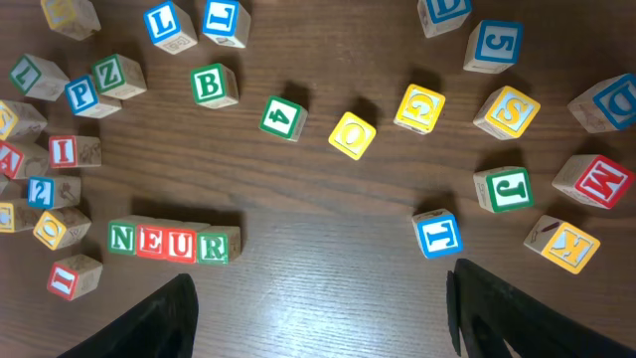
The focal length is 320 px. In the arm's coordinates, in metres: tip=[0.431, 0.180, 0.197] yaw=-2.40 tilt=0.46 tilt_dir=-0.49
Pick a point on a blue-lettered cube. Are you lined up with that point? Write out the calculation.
Blue-lettered cube: at (438, 234)
Spot straight below the gripper: (351, 216)
Error right in the picture: about 0.070 m
Error up in the picture: about -0.009 m
Picture right, in the arm's axes = (cos(yaw), sin(yaw)) = (cos(-2.40), sin(-2.40)) = (-0.737, -0.675)
Picture up, in the arm's axes = (-sin(yaw), cos(yaw)) = (0.675, -0.737)
Move = error right * picture right + error up * picture up = 0.070 * (-0.737, -0.675) + (-0.009) * (0.675, -0.737) = (-0.058, -0.041) m
Target = tip + move = (0.431, 0.180) + (-0.058, -0.041) = (0.373, 0.139) m
Length of the move = sqrt((-0.058)^2 + (-0.041)^2) = 0.071 m
Lined up (within 0.02 m)? 0.071 >= 0.02, so no
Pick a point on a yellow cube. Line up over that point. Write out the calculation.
Yellow cube: at (352, 135)
Spot straight below the gripper: (351, 216)
Error right in the picture: about 0.002 m
Error up in the picture: about 0.069 m
Picture right, in the arm's axes = (cos(yaw), sin(yaw)) = (cos(-2.40), sin(-2.40)) = (-0.737, -0.675)
Picture up, in the arm's axes = (-sin(yaw), cos(yaw)) = (0.675, -0.737)
Move = error right * picture right + error up * picture up = 0.002 * (-0.737, -0.675) + 0.069 * (0.675, -0.737) = (0.045, -0.052) m
Target = tip + move = (0.431, 0.180) + (0.045, -0.052) = (0.476, 0.128) m
Length of the move = sqrt(0.045^2 + (-0.052)^2) = 0.069 m
Lined up to begin with (within 0.02 m)? 0.069 >= 0.02, so no
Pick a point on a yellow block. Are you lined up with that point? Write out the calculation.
Yellow block: at (513, 110)
Spot straight below the gripper: (351, 216)
Error right in the picture: about 0.122 m
Error up in the picture: about 0.086 m
Picture right, in the arm's axes = (cos(yaw), sin(yaw)) = (cos(-2.40), sin(-2.40)) = (-0.737, -0.675)
Picture up, in the arm's axes = (-sin(yaw), cos(yaw)) = (0.675, -0.737)
Move = error right * picture right + error up * picture up = 0.122 * (-0.737, -0.675) + 0.086 * (0.675, -0.737) = (-0.032, -0.146) m
Target = tip + move = (0.431, 0.180) + (-0.032, -0.146) = (0.399, 0.034) m
Length of the move = sqrt((-0.032)^2 + (-0.146)^2) = 0.149 m
Lined up (within 0.02 m)? 0.149 >= 0.02, so no
